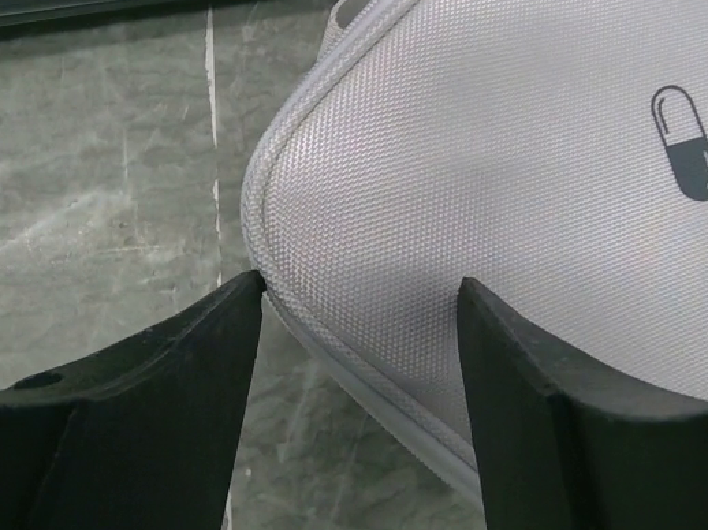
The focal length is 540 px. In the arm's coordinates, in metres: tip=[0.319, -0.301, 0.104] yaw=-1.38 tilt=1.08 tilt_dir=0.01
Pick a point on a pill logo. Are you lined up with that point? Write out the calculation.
Pill logo: pixel (678, 123)
Where the gripper would land if it went straight down: (359, 287)
Error right in the picture ≈ 0.125 m
Error up in the picture ≈ 0.065 m
Picture right, in the arm's axes = (cos(yaw), sin(yaw)) = (cos(-1.38), sin(-1.38)) = (0.190, -0.982)
Picture up, in the arm's axes = (-sin(yaw), cos(yaw)) = (0.982, 0.190)
Move = error right × picture right + error up × picture up = 0.125 × (0.190, -0.982) + 0.065 × (0.982, 0.190) = (0.088, -0.110) m
Target = tip + move = (0.319, -0.301) + (0.088, -0.110) = (0.407, -0.411) m
Distance to move = √(0.088² + (-0.110)²) = 0.141 m
Lined up (within 0.02 m)? 0.141 ≥ 0.02, so no
